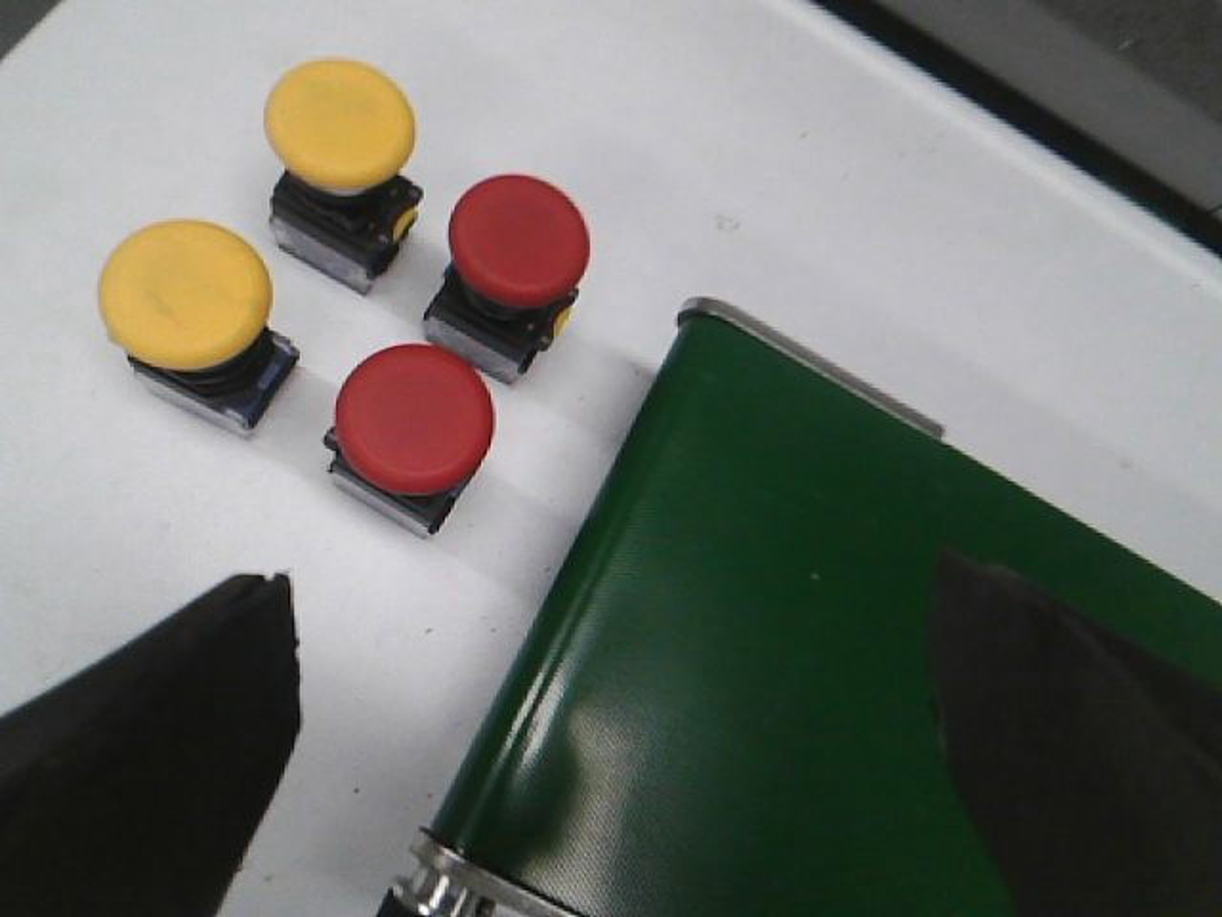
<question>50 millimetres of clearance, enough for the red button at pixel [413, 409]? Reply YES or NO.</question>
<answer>YES</answer>
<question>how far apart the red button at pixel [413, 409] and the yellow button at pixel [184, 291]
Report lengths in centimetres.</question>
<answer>I get 6.0 centimetres.</answer>
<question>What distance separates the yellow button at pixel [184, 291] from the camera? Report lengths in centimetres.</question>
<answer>I'd estimate 22.3 centimetres.</answer>
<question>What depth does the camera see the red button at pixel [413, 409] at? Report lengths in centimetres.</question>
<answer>Estimated at 22.6 centimetres.</answer>
